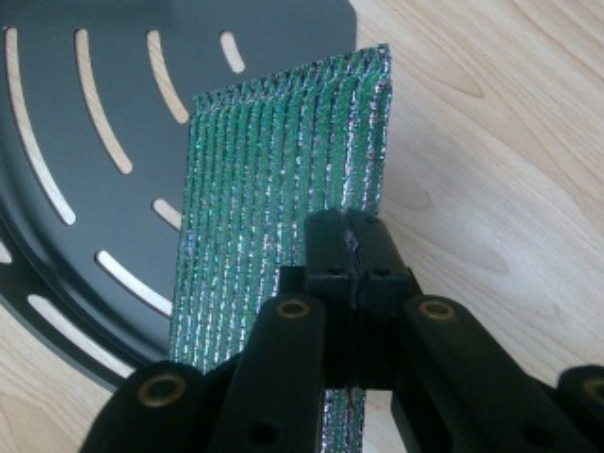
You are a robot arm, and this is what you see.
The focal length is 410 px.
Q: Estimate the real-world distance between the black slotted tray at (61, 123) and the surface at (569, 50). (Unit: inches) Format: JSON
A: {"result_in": 10.8}
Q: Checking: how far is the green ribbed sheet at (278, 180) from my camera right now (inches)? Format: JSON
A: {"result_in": 5.3}
